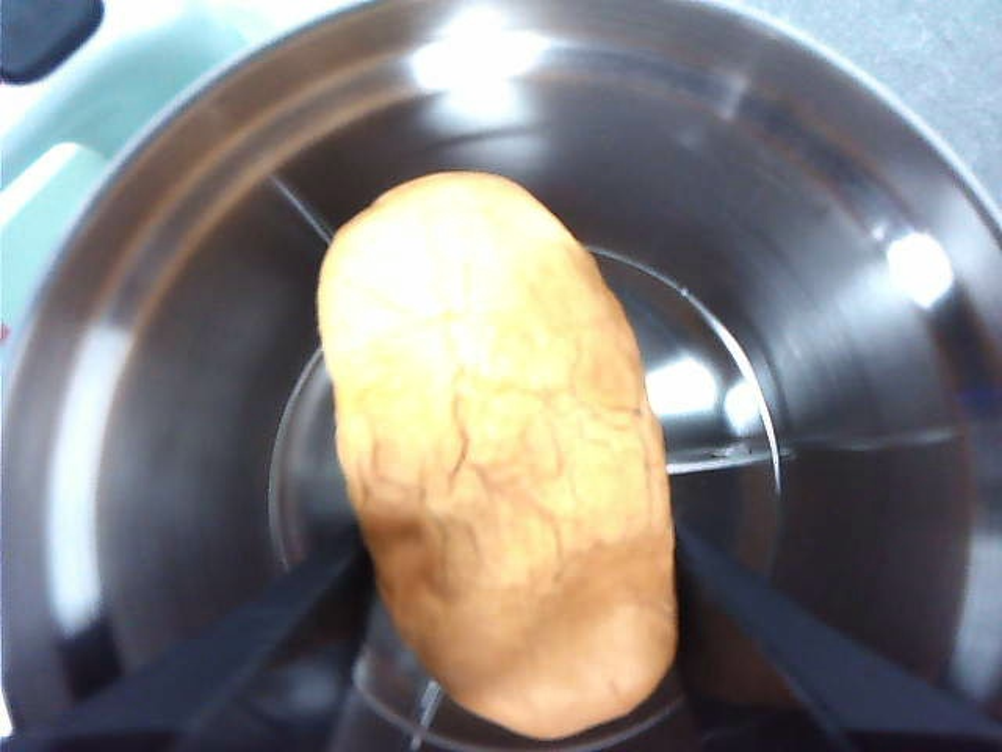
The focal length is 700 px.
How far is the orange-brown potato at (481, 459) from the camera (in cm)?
10.3
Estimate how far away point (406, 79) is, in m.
0.111
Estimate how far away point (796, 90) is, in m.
0.109
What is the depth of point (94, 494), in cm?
10.9
